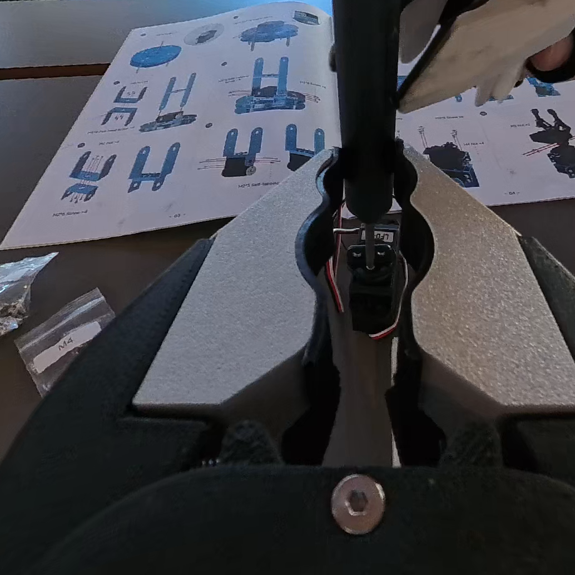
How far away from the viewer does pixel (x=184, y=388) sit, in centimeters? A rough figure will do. Around 8 cm.
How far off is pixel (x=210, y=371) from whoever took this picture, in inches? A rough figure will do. Around 3 in.
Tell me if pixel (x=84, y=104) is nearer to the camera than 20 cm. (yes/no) No.
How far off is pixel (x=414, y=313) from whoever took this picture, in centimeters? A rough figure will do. Around 8 cm.
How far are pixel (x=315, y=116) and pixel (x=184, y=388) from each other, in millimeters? Around 279 mm.
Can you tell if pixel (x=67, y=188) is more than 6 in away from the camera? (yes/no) Yes.
